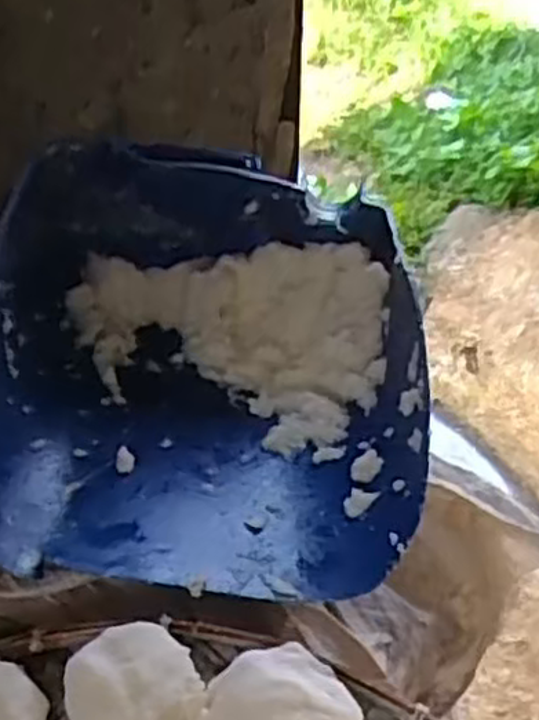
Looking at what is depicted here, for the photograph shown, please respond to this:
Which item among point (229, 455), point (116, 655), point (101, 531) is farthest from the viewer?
point (229, 455)

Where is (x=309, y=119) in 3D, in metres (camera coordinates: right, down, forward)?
(0.110, -0.671, 2.719)

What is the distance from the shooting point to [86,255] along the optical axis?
0.75 metres

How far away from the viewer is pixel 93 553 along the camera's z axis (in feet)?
1.79

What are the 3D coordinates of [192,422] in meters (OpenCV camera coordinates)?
(-0.057, 0.046, 0.672)

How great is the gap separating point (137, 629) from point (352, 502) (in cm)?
16.8

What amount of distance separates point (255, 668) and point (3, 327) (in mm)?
306

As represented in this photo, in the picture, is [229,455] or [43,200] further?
[43,200]

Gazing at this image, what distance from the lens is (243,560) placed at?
22.36 inches

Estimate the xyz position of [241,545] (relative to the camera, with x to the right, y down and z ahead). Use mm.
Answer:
(-18, 119, 580)

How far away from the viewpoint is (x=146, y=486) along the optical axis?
611 millimetres

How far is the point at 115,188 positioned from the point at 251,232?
4.41 inches

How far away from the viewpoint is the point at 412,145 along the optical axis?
2.19 meters

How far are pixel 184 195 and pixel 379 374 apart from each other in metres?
0.20

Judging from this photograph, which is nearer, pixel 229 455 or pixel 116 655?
pixel 116 655

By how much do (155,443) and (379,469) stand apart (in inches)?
6.31

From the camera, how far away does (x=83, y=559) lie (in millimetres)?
542

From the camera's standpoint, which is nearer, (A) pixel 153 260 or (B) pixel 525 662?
(A) pixel 153 260

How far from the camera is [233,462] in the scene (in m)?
0.65

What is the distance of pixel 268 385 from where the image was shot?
0.70 m

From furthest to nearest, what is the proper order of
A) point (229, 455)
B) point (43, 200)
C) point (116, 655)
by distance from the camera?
point (43, 200) → point (229, 455) → point (116, 655)

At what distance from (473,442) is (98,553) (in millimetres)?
1190

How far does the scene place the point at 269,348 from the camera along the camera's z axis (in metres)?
0.72
